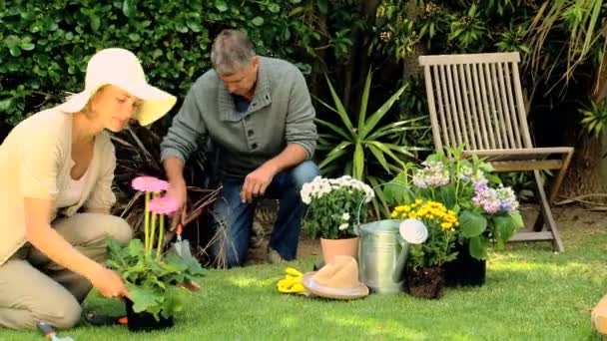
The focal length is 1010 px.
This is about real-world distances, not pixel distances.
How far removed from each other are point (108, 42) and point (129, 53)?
5.05 ft

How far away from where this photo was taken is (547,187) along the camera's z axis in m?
7.06

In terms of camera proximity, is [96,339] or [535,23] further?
[535,23]

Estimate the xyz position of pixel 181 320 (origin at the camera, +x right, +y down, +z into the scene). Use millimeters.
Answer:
(-461, 566, 3795)

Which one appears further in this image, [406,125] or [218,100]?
[406,125]

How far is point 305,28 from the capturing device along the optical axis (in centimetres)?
610

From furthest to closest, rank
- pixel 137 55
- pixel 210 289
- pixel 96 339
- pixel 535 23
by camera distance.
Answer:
1. pixel 535 23
2. pixel 137 55
3. pixel 210 289
4. pixel 96 339

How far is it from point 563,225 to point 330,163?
1501mm

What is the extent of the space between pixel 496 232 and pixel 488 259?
0.70 meters

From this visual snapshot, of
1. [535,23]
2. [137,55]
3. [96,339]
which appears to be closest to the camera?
[96,339]

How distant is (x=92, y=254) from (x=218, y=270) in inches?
42.6

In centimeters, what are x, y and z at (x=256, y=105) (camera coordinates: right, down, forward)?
(-23, -32, 498)

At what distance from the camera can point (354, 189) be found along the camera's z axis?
14.8 ft

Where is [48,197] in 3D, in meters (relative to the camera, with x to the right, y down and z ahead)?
(-0.88, 0.09, 3.46)

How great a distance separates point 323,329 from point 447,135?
232 centimetres

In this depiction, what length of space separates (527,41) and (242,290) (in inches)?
121

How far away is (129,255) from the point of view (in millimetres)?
3670

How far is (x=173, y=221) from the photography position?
15.9 feet

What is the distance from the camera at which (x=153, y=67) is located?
5.29 metres

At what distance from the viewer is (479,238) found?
4258 millimetres

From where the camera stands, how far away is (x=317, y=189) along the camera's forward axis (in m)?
4.50

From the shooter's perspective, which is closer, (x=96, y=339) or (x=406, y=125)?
(x=96, y=339)

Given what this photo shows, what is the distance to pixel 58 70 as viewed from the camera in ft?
16.7
